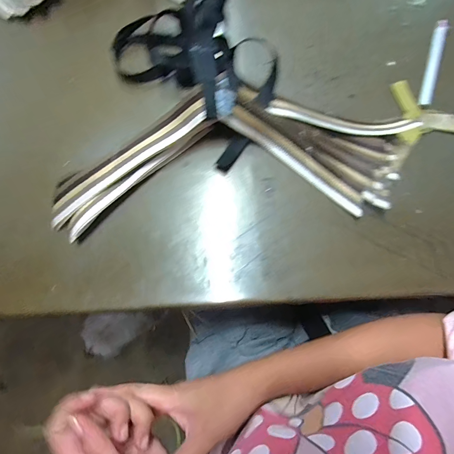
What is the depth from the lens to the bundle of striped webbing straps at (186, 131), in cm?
32.6
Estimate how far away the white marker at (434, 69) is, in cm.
38.2
